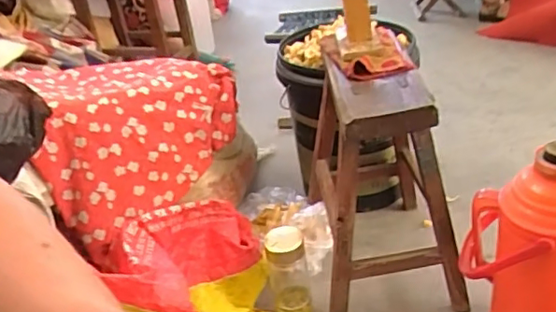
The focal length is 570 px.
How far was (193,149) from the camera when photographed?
1.182 m

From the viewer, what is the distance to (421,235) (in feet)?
4.167

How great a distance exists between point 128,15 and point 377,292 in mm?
1534

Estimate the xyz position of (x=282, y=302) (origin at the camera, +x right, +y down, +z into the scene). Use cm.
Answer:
(0.9, 26.9, 105.2)

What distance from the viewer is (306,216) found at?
122.7 cm

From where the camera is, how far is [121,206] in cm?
113.0

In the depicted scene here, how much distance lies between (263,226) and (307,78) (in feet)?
1.111

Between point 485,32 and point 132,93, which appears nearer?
point 132,93

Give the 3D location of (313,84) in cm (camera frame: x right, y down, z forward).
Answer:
(7.2, -14.5, 116.6)

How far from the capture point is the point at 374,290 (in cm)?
107.2

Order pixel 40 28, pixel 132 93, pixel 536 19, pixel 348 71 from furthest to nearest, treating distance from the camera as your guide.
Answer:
pixel 536 19, pixel 40 28, pixel 132 93, pixel 348 71

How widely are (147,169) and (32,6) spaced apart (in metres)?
1.198

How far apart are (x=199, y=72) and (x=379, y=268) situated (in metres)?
0.584

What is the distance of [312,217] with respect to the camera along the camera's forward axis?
121.8cm

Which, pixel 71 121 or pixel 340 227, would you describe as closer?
pixel 340 227

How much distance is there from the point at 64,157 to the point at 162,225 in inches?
9.91

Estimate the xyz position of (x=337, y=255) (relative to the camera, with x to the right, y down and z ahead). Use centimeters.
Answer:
(10.4, 17.4, 99.5)

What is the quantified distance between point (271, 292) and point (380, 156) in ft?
1.358

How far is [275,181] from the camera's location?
55.10 inches

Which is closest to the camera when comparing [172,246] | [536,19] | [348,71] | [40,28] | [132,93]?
[348,71]

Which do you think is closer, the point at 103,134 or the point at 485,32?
the point at 103,134

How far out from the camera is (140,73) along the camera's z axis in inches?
51.85

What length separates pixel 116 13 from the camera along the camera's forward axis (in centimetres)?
222.5
